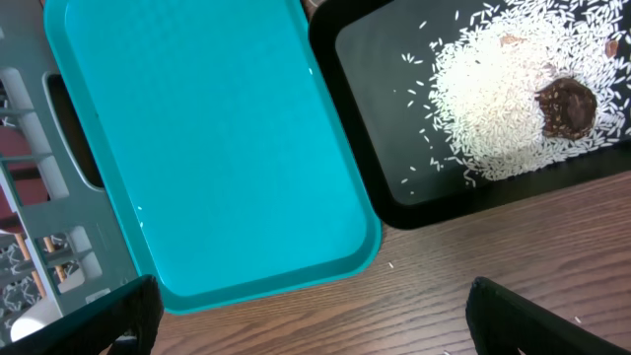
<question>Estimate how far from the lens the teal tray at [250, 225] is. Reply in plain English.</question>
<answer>The camera is 13.3 in from the teal tray at [250, 225].</answer>
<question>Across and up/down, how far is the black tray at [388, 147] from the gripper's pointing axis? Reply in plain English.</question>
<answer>Aligning the claw with the black tray at [388, 147] in the gripper's own frame takes 2.6 in to the right and 0.9 in down.</answer>
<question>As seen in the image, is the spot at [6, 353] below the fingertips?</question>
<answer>Yes.</answer>
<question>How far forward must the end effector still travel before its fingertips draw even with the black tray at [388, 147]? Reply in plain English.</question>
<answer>Around 7.6 in forward.</answer>
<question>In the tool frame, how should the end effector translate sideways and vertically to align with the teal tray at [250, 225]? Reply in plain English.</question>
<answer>To center the teal tray at [250, 225] on the tool axis, the gripper moves 2.6 in to the left and 4.6 in down.</answer>
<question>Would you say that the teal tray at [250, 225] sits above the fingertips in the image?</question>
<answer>Yes.</answer>
